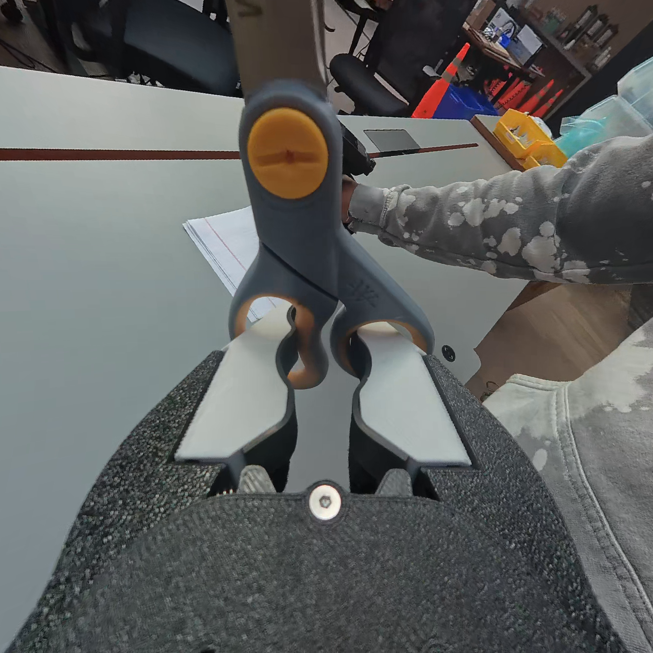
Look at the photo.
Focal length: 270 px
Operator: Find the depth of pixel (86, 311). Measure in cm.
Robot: 30.6 cm
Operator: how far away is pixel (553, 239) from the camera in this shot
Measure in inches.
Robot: 12.4 in
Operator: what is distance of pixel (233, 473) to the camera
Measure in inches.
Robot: 2.5 in
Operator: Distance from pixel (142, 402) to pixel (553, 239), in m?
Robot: 0.494 m
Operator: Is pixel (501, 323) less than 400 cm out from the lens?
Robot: yes
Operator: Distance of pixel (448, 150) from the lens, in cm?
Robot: 110.2 cm
